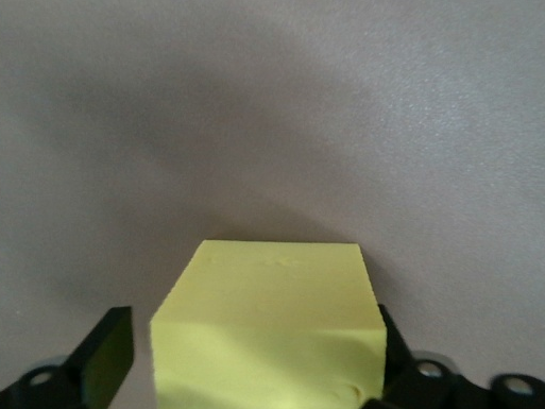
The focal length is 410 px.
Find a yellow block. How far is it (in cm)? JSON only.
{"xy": [267, 330], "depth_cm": 10.1}
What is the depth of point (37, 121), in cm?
16.0
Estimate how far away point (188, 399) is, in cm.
10.6
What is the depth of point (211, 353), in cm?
10.3
